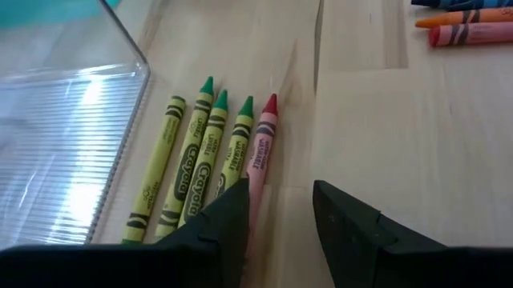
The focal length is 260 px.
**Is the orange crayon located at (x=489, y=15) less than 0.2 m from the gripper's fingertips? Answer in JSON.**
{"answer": true}

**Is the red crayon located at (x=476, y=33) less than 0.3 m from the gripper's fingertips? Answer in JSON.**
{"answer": true}

